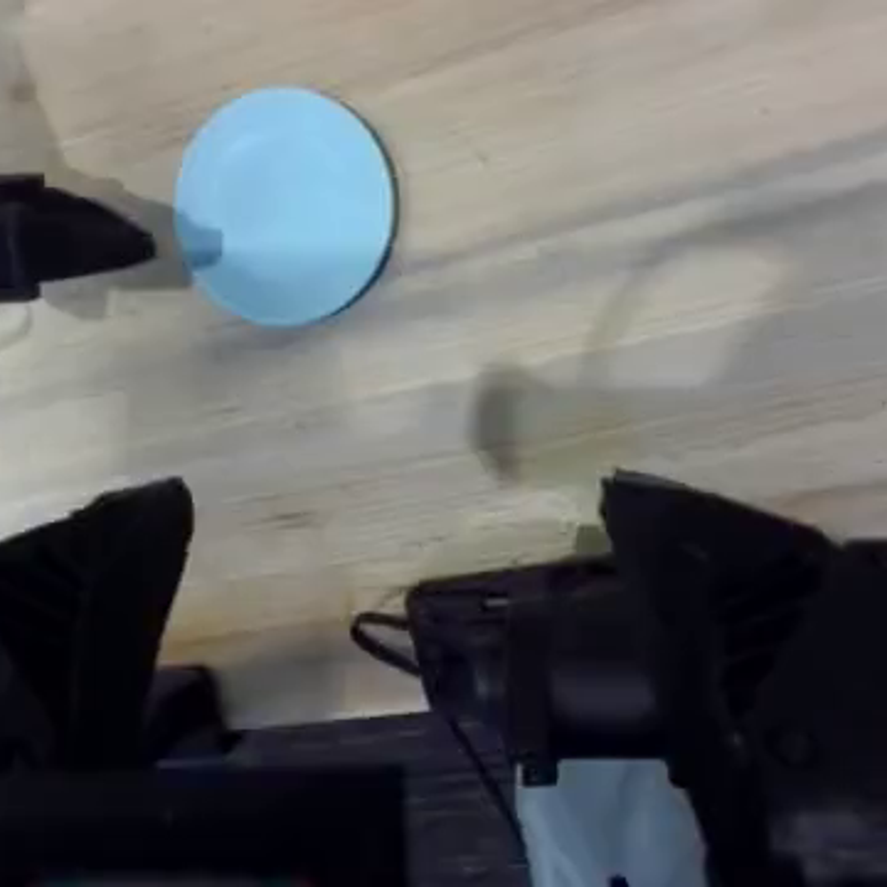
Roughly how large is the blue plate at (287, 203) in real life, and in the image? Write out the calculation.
Physical size ≈ 11.4 cm
Edges: (285, 89), (285, 326)
Apparent size = 326 − 89 = 237 px
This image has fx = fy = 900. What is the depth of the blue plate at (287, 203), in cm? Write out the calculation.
Depth = focal length × physical size ÷ apparent size = 900 × 11.4 ÷ 237 = 43.3 cm
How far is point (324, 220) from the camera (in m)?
0.440
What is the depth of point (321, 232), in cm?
44.0
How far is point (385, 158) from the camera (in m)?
0.432
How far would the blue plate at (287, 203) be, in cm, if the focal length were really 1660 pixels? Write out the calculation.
Depth = focal length × physical size ÷ apparent size = 1660 × 11.4 ÷ 237 = 79.8 cm
